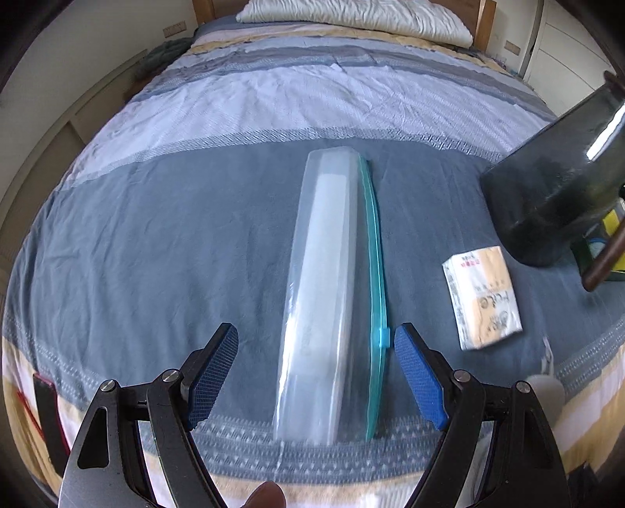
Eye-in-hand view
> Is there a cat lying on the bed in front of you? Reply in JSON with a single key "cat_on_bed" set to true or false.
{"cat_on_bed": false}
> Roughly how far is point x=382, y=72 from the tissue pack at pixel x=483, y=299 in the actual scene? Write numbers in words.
four hundred ninety-three millimetres
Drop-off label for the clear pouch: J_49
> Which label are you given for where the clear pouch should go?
J_49
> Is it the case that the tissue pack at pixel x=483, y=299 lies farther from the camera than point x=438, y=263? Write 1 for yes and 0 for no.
0
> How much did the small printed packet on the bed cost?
I can't tell its price from the photo.
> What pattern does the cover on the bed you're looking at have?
It has wide stripes in blue-grey, pale and yellowish tones, with narrow woven-looking bands between some of them.
